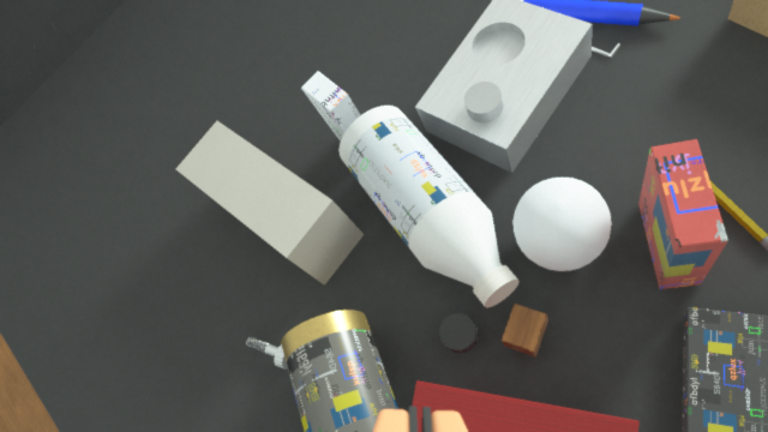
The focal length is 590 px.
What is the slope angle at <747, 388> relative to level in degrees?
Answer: 0°.
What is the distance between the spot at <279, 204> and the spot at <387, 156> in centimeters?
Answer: 9.1 cm.
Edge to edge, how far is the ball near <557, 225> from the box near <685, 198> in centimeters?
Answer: 2.5 cm.
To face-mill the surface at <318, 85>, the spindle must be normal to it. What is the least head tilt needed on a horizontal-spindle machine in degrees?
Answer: 90°.
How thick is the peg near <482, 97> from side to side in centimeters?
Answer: 2.9 cm.
